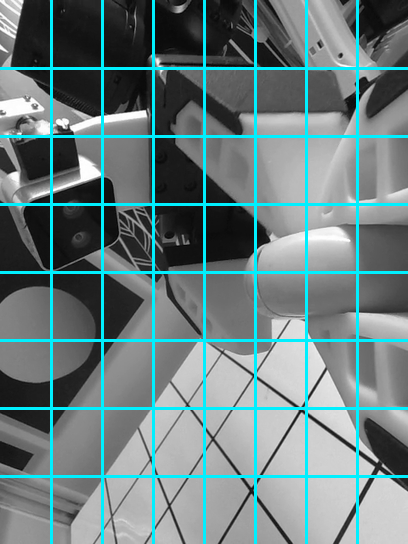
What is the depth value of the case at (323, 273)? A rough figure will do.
3 in
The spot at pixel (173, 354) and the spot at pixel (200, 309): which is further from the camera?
The spot at pixel (173, 354)
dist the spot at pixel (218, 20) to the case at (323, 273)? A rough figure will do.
8 in
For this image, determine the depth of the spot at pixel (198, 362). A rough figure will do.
23 in
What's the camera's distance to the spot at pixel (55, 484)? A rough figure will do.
25 in
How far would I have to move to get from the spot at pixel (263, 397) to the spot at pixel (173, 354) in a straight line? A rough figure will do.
12 in
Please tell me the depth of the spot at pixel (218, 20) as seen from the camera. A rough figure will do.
8 in
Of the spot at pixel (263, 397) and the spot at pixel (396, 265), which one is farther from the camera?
The spot at pixel (263, 397)
